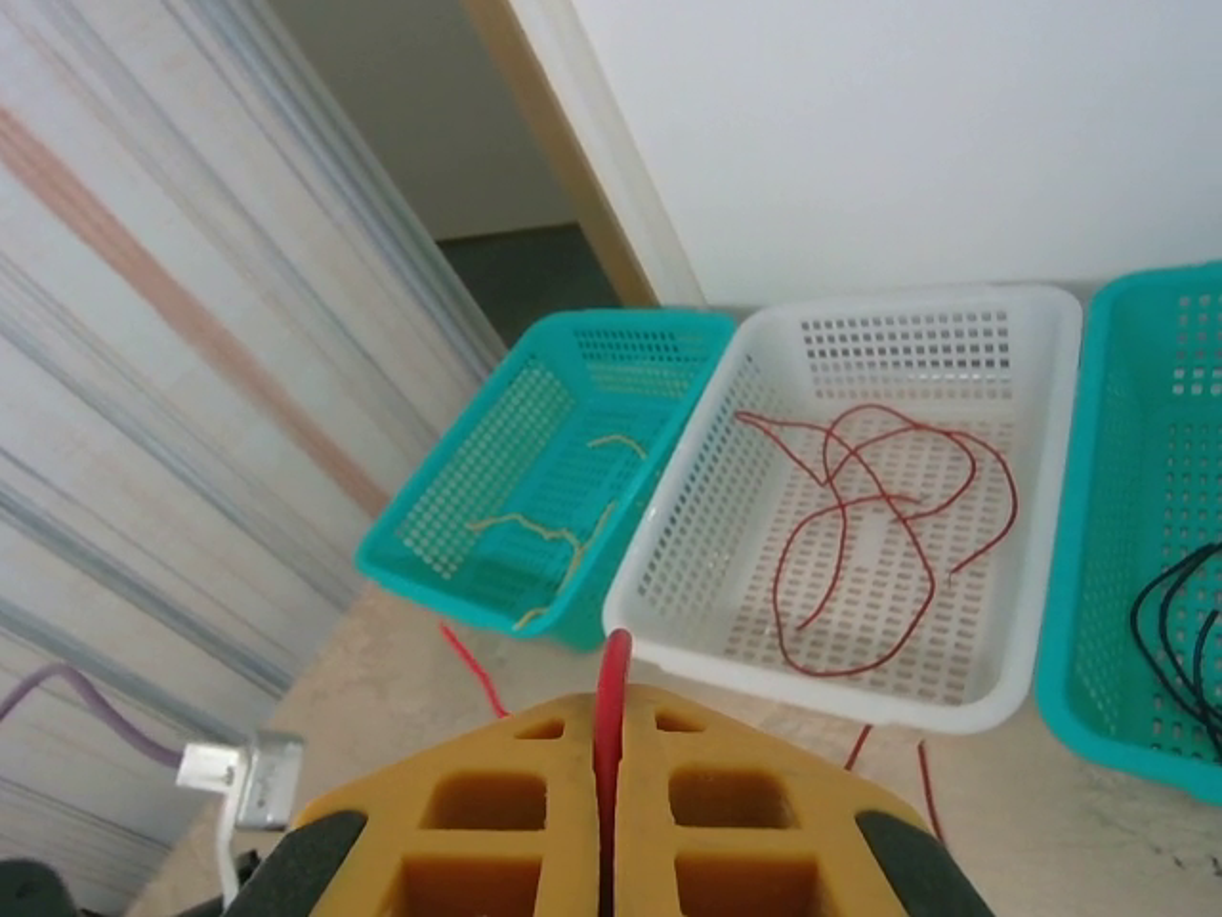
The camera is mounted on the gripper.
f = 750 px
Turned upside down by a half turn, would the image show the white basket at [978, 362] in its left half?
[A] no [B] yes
[B]
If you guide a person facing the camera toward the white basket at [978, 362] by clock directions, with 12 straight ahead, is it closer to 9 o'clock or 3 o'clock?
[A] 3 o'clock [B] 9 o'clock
[B]
